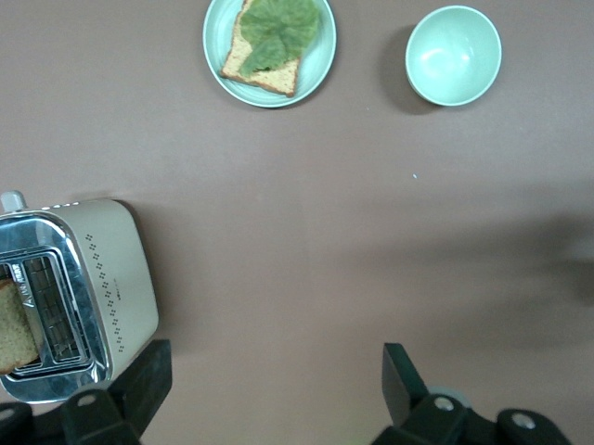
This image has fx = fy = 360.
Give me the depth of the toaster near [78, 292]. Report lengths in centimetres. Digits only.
44.2
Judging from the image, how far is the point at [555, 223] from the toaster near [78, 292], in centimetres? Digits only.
72.6
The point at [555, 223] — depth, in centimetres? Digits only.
59.9
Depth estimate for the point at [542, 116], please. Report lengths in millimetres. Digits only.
572
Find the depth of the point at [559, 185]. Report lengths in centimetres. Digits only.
58.9
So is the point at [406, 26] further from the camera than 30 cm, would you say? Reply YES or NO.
YES
